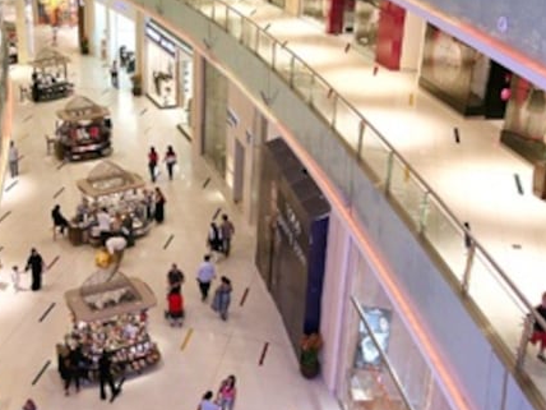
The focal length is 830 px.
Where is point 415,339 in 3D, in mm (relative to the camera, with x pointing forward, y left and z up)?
(9254, -1547, -1457)

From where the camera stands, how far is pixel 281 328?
60.5 ft

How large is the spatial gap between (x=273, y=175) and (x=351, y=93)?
3425 millimetres

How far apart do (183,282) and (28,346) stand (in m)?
3.86

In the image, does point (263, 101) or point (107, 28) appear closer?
point (263, 101)

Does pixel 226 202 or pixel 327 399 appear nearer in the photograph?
pixel 327 399

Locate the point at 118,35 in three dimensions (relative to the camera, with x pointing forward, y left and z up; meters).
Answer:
(36.13, 6.90, 7.55)

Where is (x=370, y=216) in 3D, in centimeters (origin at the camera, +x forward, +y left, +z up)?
(1076, -125, -14)

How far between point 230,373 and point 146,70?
19.0m

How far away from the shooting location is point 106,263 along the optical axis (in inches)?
798

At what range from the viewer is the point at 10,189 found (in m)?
24.3

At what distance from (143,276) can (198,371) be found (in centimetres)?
398

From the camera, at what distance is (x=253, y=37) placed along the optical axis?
16.7 metres

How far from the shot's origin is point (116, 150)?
27.6 meters

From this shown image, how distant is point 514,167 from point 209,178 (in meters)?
14.2

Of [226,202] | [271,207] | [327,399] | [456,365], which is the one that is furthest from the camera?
[226,202]

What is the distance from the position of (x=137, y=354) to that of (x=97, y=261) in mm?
4526

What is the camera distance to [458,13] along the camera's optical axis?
942 cm

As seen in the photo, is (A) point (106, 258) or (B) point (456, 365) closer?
(B) point (456, 365)

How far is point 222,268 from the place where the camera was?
2079cm

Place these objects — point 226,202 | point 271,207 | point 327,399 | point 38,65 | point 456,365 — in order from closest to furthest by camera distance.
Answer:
point 456,365 → point 327,399 → point 271,207 → point 226,202 → point 38,65

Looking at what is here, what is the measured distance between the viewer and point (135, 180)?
2219 centimetres

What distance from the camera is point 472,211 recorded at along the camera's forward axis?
11.3 metres
